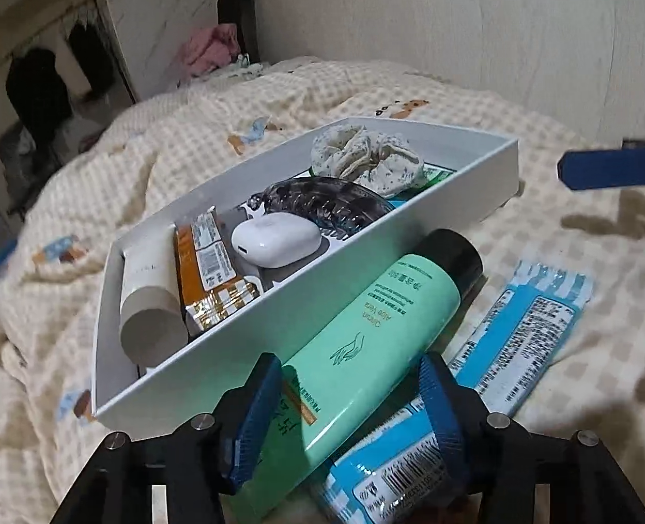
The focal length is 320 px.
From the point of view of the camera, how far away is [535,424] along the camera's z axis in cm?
8.3

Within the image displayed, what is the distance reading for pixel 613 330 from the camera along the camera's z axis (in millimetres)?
96

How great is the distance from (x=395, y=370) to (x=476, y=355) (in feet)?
0.12

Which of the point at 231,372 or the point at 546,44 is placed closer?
the point at 231,372

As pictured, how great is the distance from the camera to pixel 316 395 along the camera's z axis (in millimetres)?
105

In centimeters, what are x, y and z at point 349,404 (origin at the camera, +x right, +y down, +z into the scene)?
(0.8, 4.7, 9.8)

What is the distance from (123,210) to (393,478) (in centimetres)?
38.4

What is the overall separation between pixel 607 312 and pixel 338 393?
132 mm

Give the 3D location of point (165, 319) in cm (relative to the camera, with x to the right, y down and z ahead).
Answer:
(-8.1, 2.8, 14.8)

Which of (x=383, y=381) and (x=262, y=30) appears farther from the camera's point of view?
(x=262, y=30)

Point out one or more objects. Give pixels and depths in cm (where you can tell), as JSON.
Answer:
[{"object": "white case", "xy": [275, 242], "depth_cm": 17.7}, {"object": "green tube", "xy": [371, 334], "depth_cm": 11.4}, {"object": "cloth scrunchie", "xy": [365, 161]}, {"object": "orange packet", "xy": [206, 266], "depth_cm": 18.6}, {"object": "dark hair clip", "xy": [325, 205], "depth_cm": 19.4}, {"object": "beige tube", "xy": [150, 302]}]

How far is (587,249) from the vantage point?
5.69 inches

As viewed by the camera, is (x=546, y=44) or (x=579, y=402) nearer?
(x=579, y=402)

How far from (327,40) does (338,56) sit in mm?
79

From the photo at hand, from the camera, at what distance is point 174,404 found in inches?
4.36

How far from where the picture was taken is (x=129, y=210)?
1.086 feet

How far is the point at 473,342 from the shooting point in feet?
0.39

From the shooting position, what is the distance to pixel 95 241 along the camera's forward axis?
0.30 m
